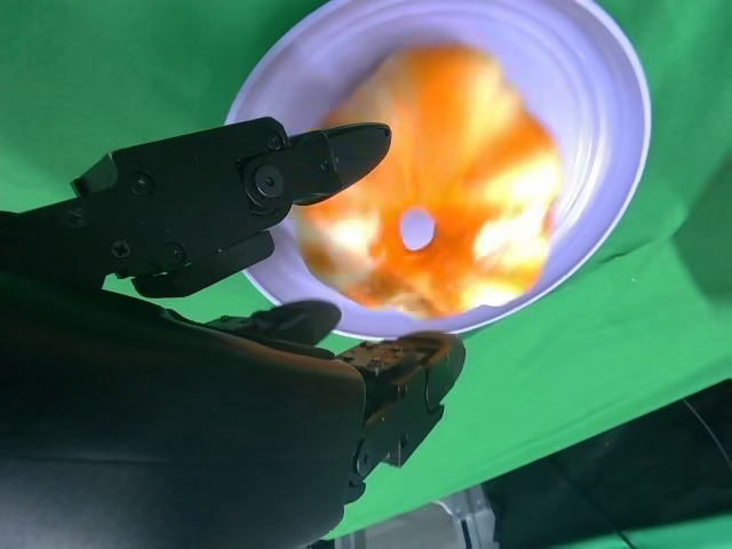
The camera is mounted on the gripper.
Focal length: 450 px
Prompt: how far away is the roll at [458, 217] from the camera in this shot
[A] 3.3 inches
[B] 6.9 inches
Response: [B] 6.9 inches

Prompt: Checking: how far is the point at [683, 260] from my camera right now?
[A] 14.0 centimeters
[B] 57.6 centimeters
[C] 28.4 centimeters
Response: [C] 28.4 centimeters

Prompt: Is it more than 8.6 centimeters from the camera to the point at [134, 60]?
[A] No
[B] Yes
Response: [B] Yes

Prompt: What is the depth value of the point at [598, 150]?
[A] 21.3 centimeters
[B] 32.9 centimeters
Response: [A] 21.3 centimeters

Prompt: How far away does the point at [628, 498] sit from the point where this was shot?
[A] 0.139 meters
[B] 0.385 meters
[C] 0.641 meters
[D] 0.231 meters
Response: [C] 0.641 meters

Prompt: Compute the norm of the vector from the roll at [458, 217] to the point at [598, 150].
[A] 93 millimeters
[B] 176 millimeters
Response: [A] 93 millimeters

